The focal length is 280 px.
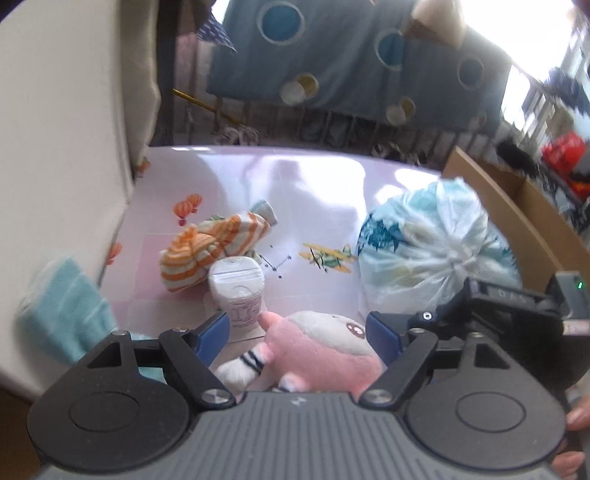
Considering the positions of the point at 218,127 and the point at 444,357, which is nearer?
the point at 444,357

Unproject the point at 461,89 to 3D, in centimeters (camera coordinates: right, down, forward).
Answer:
(90.9, -91.8, 114.2)

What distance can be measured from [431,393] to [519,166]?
1559 mm

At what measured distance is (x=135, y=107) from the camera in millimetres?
292

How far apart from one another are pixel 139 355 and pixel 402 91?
1529 millimetres

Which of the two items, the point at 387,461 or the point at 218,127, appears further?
the point at 218,127

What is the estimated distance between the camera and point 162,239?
11.74 inches

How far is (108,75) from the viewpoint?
0.191 metres

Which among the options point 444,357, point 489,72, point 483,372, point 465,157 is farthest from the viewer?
point 489,72

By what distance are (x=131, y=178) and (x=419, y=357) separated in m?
0.407

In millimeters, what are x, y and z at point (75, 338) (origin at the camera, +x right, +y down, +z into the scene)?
(-161, 61, 141)

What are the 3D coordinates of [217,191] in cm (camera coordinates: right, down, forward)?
(-11.8, -8.7, 37.2)

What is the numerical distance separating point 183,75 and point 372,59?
0.926m

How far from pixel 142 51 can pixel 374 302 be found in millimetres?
416

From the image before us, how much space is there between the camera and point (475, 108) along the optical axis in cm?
121.5

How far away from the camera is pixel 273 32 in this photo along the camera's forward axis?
3.032ft

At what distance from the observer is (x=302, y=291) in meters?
0.290

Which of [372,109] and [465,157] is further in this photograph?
[372,109]

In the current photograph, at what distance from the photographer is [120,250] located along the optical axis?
27.5cm

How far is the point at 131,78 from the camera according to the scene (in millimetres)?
254

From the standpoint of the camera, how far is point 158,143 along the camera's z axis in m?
0.627

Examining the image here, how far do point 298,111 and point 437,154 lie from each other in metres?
0.919

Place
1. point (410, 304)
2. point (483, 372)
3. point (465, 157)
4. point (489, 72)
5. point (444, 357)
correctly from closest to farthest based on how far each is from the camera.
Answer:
point (483, 372) < point (444, 357) < point (410, 304) < point (465, 157) < point (489, 72)
